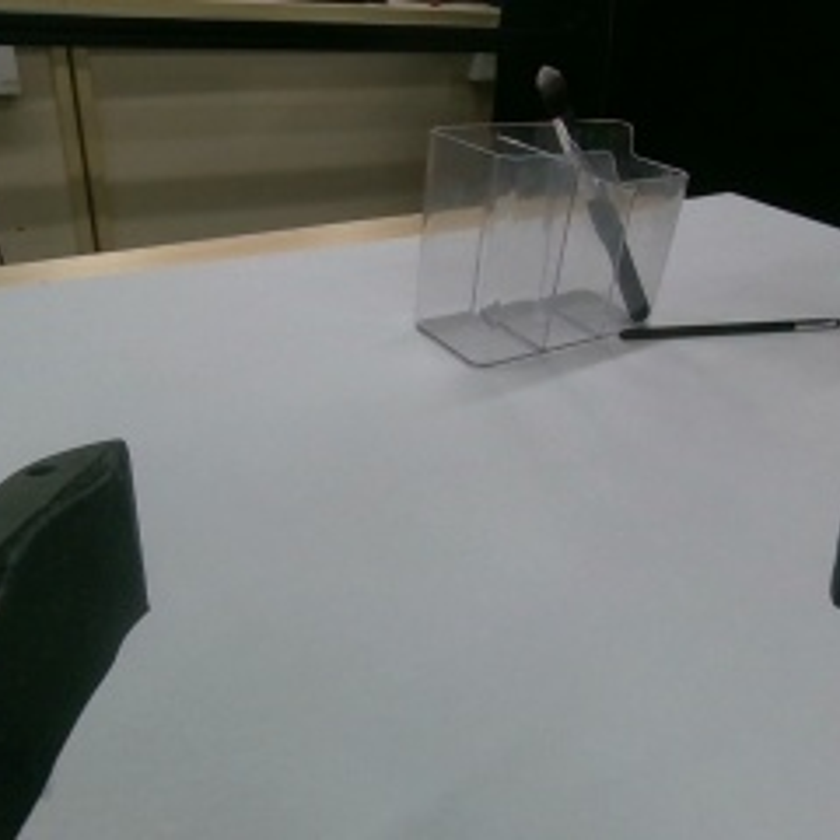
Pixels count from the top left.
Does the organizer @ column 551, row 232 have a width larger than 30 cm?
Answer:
No.
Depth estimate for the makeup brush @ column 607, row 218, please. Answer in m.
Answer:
About 0.360 m.
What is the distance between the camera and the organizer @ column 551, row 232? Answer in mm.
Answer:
About 345 mm.
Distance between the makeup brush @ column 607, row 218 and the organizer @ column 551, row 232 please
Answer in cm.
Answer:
About 3.4 cm.
